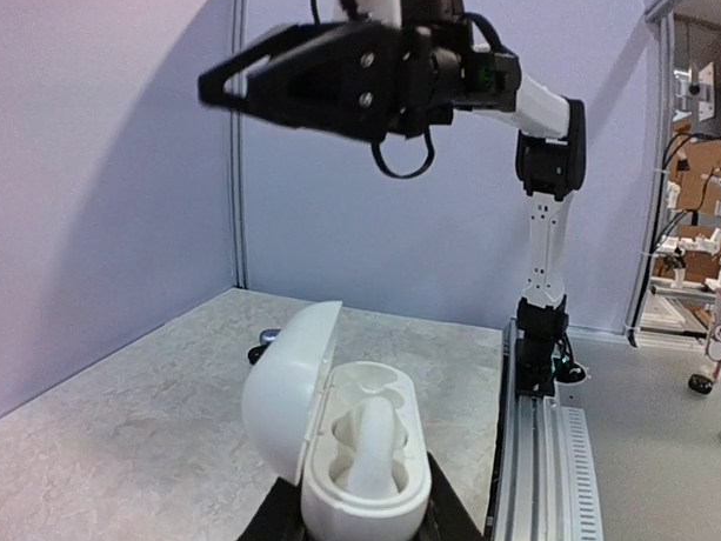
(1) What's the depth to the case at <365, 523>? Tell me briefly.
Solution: The depth is 5.8 centimetres.
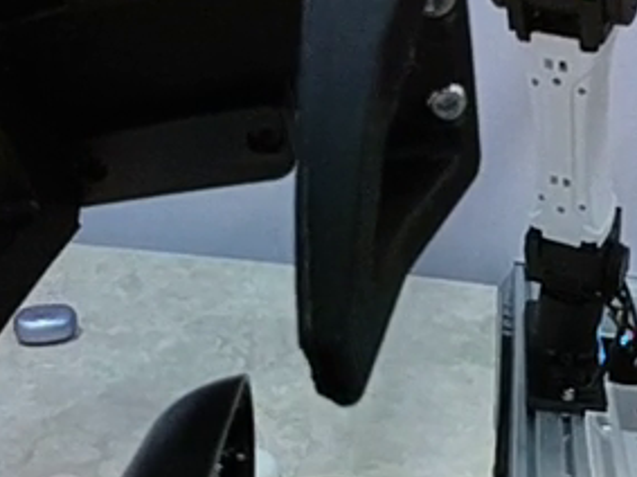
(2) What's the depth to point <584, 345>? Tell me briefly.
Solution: The depth is 64.6 centimetres.
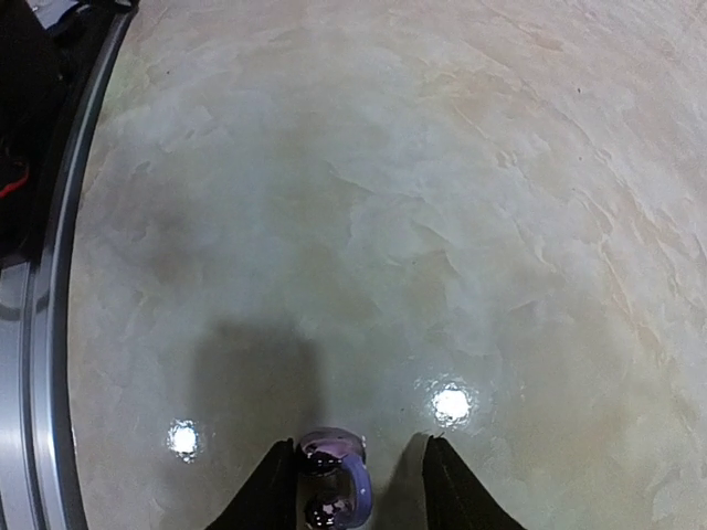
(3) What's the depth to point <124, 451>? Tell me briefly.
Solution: The depth is 9.6 centimetres.
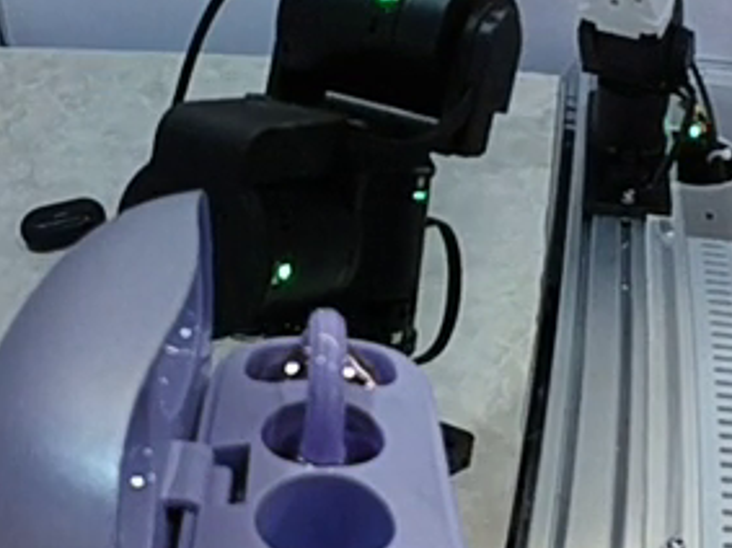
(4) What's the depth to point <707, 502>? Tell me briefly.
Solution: The depth is 43.6 centimetres.
